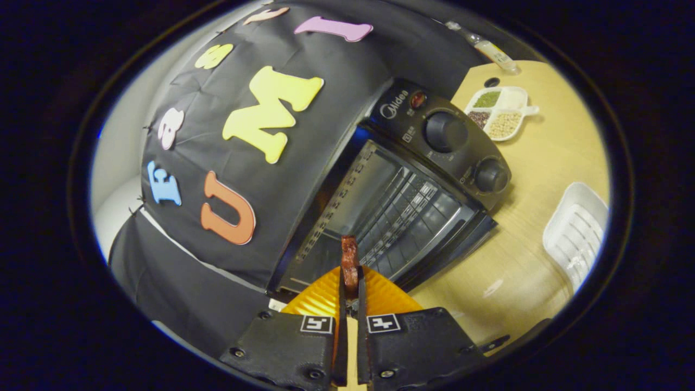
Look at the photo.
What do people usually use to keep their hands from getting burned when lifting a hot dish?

Oven mitts

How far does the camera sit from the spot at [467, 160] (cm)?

12.9

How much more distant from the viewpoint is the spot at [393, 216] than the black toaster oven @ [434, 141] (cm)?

19.0

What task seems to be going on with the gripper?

Operating a toaster oven

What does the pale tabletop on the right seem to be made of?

It seems to be made of light-coloured wood.

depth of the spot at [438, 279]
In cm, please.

19.5

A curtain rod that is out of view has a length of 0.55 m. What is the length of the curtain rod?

The curtain rod is 0.55 m long.

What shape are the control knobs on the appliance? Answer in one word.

Round

